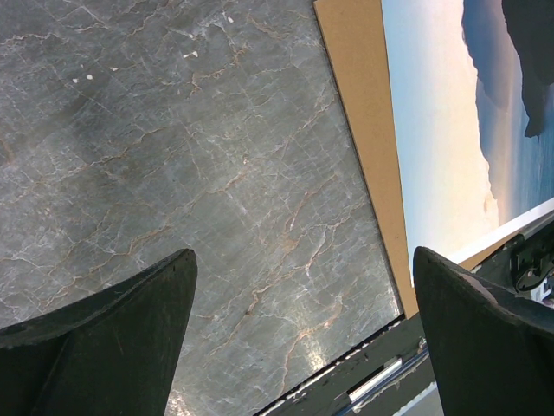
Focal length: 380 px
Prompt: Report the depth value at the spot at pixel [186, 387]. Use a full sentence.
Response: Along the camera's viewing axis, the spot at pixel [186, 387] is 293 mm out.

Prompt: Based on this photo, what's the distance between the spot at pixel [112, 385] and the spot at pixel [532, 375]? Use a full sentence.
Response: Measured point to point, the spot at pixel [112, 385] and the spot at pixel [532, 375] are 88 mm apart.

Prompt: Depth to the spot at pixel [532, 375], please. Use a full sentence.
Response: Looking through the camera, the spot at pixel [532, 375] is about 65 mm away.

